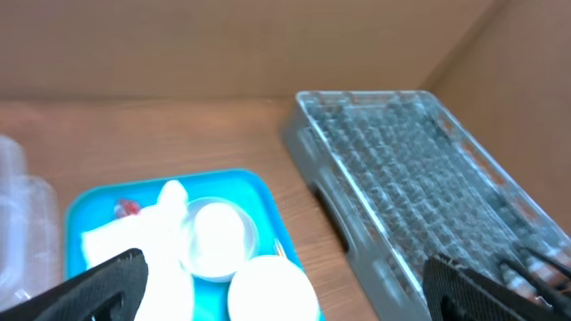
(1) Checking alignment with the white napkin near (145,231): does the arm go left or right?
Solution: My answer: left.
(2) Is the white napkin still farther away than 460 mm along the line the tool tip is pointing? Yes or no?
Solution: No
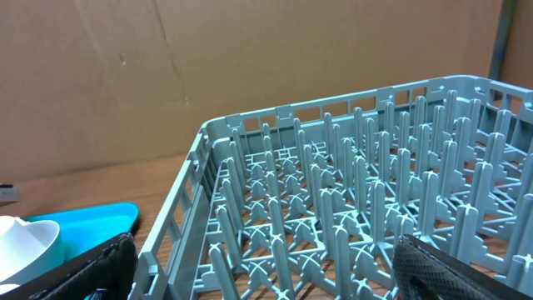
(3) Checking alignment with the white cup near (21,246): does the arm go left or right?
Solution: My answer: left.
(4) Is the white cup near (21,246) still farther away than 70 mm along the line the tool tip is pointing? Yes or no?
Solution: Yes
